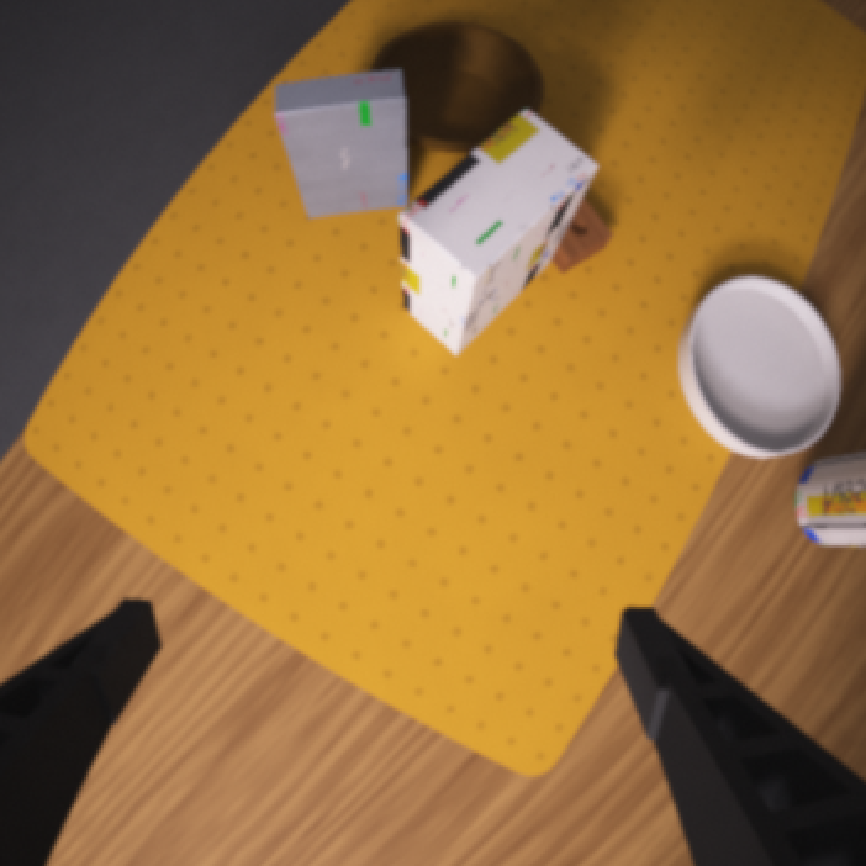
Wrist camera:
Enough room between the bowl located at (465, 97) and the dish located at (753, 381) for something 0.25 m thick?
No.

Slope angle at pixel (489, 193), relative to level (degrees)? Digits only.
0

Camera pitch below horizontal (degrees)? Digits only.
82

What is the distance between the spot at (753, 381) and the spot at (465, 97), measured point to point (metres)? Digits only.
0.25

